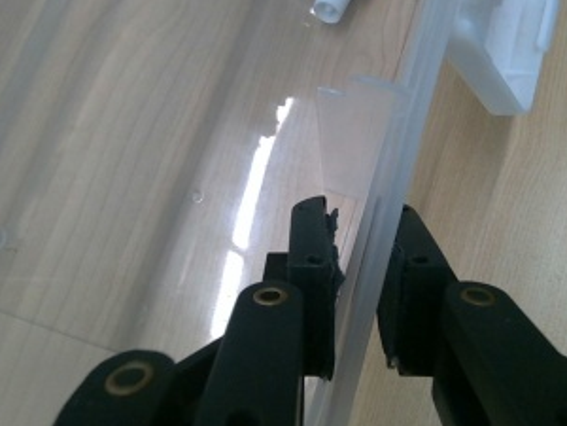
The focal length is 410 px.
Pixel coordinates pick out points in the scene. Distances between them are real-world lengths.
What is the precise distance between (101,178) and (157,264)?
48 mm

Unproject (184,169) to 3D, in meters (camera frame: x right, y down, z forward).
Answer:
(-0.044, -0.020, 0.188)

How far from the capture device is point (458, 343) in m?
0.07

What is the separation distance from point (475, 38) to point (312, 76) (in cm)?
10.1

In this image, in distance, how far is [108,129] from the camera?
0.20 meters

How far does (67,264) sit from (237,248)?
0.248 feet

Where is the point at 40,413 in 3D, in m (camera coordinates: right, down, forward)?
(-0.100, 0.083, 0.176)

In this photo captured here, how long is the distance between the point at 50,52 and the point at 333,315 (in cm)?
20.1

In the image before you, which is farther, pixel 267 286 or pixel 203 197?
pixel 203 197

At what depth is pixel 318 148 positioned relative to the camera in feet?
0.60

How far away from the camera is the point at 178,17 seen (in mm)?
201

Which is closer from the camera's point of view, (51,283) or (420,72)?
(420,72)

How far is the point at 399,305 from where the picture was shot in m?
0.08

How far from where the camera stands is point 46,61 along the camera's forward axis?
0.20 meters

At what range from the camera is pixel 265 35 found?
0.20m

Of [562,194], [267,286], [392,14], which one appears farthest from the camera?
[392,14]

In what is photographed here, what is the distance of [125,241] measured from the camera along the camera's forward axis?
0.18 meters

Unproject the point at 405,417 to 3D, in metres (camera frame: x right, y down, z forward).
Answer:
(0.049, 0.082, 0.161)

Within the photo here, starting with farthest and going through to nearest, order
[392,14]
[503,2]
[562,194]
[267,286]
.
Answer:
1. [392,14]
2. [562,194]
3. [503,2]
4. [267,286]

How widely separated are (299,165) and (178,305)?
0.08m

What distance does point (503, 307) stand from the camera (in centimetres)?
6.7

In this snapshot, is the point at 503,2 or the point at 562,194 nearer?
the point at 503,2

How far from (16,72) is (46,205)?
2.72 inches
